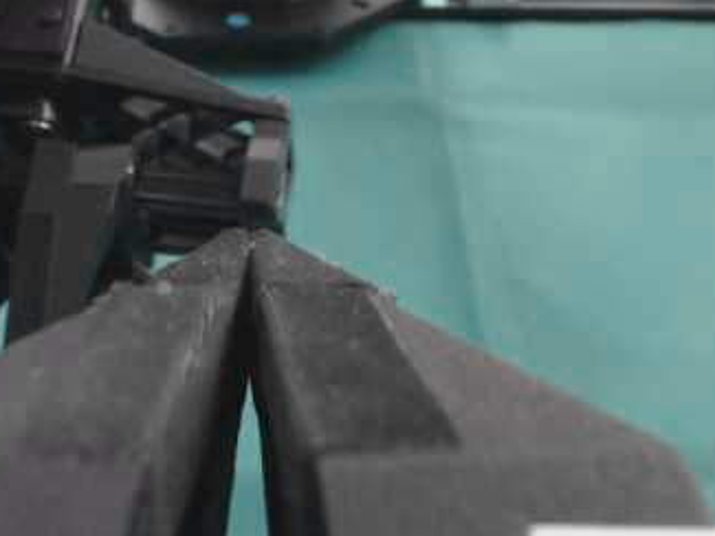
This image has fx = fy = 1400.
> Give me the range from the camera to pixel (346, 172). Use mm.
about 596 millimeters
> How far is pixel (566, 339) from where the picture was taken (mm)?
about 527 millimeters
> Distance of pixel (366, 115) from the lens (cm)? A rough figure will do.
about 63 centimeters
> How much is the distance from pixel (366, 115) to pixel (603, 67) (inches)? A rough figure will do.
about 5 inches
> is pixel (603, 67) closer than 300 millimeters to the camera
no
